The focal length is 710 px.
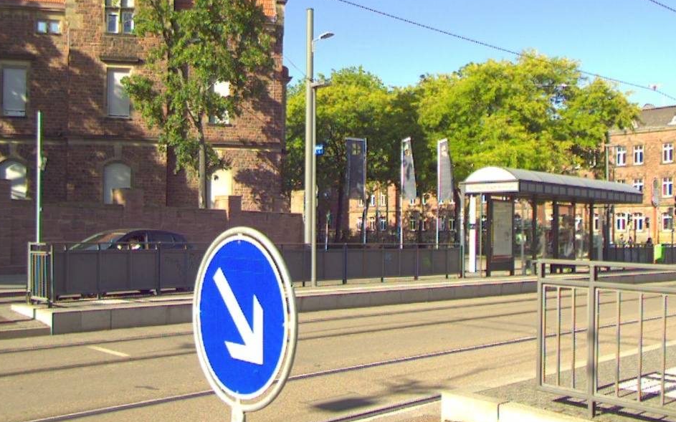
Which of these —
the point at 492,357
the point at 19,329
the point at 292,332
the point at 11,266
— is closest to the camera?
the point at 492,357

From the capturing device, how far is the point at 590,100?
4723 centimetres

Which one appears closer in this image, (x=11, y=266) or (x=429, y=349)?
(x=429, y=349)

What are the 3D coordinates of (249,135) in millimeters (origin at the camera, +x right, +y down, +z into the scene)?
(-4837, -3911, 38001)

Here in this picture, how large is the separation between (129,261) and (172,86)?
18898 millimetres

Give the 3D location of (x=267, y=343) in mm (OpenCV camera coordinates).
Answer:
(-951, 1688, 9290)

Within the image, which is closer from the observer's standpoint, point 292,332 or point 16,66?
point 292,332

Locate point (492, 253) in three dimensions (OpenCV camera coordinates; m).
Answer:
(4.68, 1.25, 22.57)

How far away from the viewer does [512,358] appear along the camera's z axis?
8659 millimetres

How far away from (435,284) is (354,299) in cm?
284

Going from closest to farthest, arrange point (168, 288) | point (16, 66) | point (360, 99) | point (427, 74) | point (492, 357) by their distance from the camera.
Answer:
point (492, 357), point (168, 288), point (16, 66), point (427, 74), point (360, 99)

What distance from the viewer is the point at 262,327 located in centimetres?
1076

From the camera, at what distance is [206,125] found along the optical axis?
37.4 m

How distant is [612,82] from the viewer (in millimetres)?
45477

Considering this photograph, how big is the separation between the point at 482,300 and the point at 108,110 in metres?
25.8

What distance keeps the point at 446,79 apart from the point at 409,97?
3925mm

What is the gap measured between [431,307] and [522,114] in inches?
1641

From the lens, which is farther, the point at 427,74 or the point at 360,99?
the point at 360,99

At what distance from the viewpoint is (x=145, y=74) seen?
35.9 meters

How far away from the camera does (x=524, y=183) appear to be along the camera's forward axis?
813 inches

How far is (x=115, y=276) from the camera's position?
1232 cm

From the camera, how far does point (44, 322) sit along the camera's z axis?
974 cm

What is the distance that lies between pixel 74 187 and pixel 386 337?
2854 centimetres
